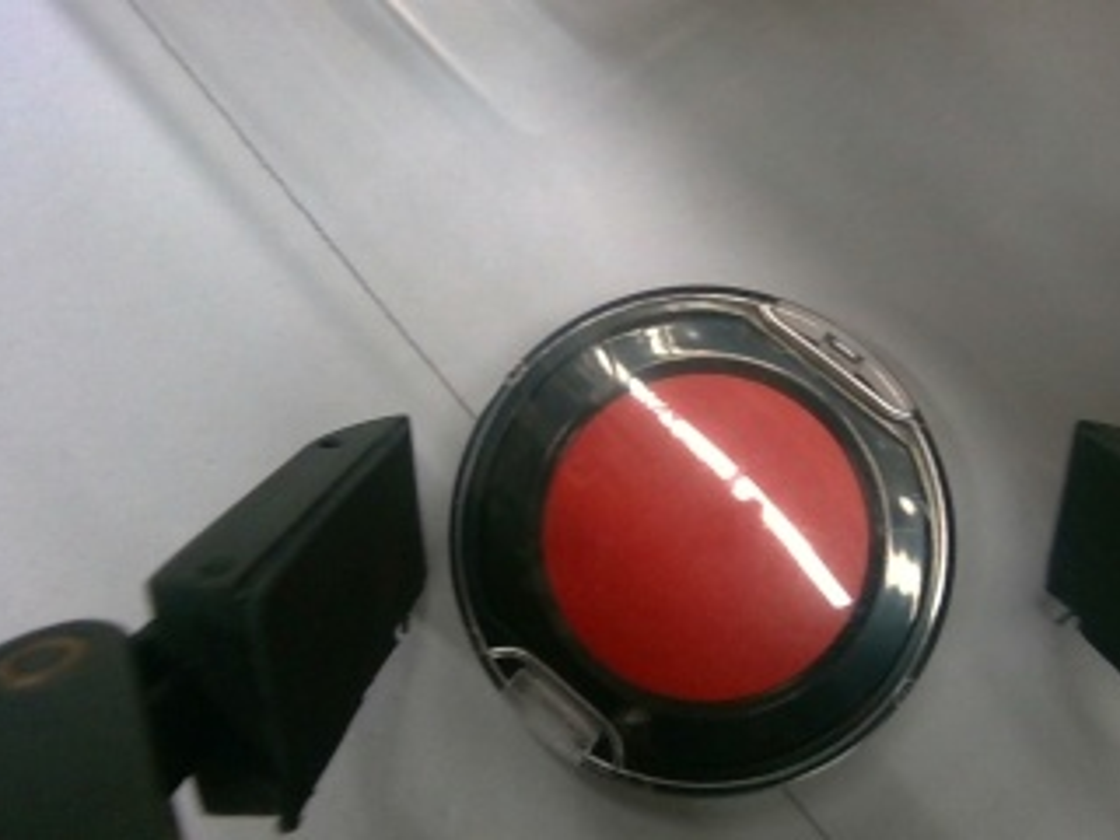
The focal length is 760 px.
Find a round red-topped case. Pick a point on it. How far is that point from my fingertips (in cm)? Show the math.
Where the fingertips would meet: at (723, 463), depth ≈ 11.2 cm
Round red-topped case: at (705, 526), depth ≈ 9.4 cm
Forward = object depth - fingertip depth = 9.4 - 11.2 = -1.8 cm
Right of the fingertips ≈ -0.4 cm
Down from the fingertips ≈ 0.7 cm
Total distance = sqrt(forward^2 + right^2 + down^2) = sqrt((-1.8)^2 + (-0.4)^2 + 0.7^2) = 2.0 cm
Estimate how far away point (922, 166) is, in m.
0.11
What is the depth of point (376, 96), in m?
0.12
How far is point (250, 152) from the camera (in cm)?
11.4
